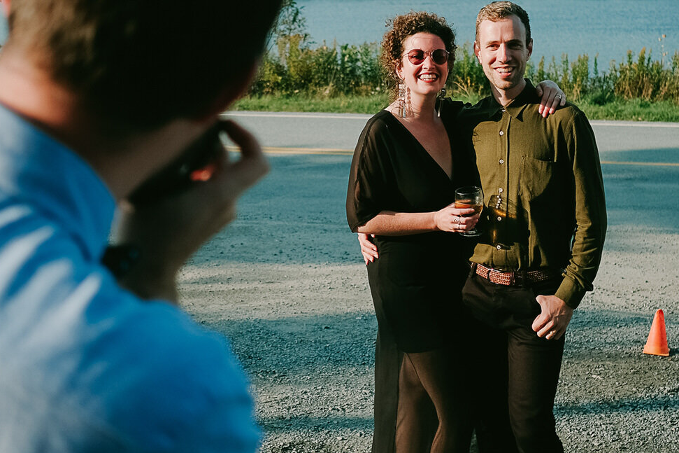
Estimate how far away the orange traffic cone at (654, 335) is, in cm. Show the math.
Endpoints: (658, 308), (658, 355)
True size ≈ 29.9 cm
Size in pixels = 355 − 308 = 47 px
Focal length ≈ 880 px
Distance from the camera = focal length × true size / size in pixels = 880 × 29.9 / 47 = 559.8 cm
